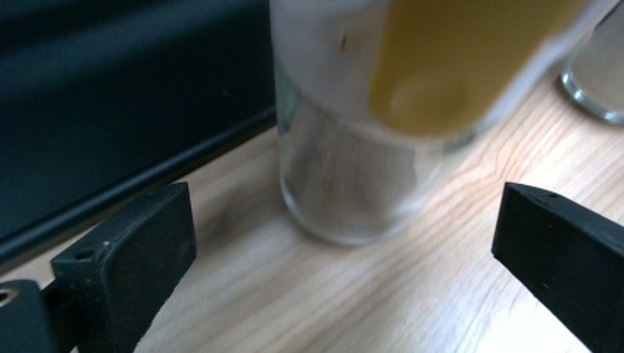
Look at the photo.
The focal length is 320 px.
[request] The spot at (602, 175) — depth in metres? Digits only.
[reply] 0.179
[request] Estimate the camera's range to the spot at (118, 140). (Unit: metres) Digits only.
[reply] 0.161
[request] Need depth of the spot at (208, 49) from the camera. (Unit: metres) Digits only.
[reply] 0.200
